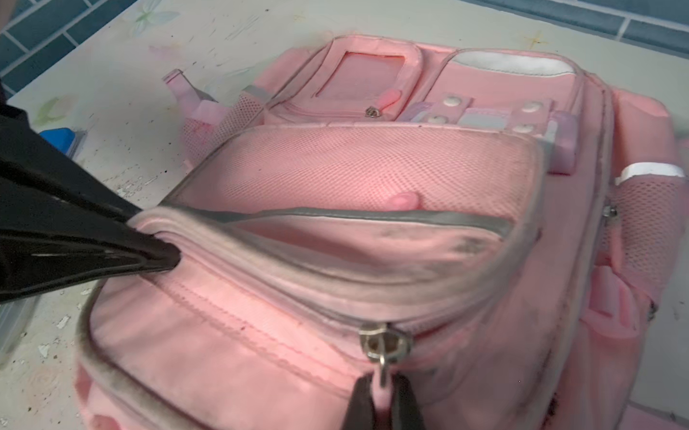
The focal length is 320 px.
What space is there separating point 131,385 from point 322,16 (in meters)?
0.49

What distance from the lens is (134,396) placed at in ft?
0.42

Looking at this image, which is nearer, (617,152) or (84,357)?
(84,357)

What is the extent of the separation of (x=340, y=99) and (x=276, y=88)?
7.2 cm

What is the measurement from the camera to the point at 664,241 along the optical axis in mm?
190

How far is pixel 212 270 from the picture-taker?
0.440ft

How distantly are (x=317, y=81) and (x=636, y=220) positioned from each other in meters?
0.30

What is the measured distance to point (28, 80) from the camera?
599mm

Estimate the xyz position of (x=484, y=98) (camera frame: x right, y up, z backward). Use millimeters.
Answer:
(119, 92, -261)

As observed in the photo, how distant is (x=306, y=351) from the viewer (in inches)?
4.55

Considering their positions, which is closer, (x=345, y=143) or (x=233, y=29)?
(x=345, y=143)

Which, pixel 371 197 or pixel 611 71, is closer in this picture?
pixel 371 197

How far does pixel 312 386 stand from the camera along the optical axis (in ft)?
0.37

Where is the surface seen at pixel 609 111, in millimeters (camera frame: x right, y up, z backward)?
(209, 76, -233)

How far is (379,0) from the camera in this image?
476 mm

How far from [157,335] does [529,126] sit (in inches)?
9.80

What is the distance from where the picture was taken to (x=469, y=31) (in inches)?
15.99
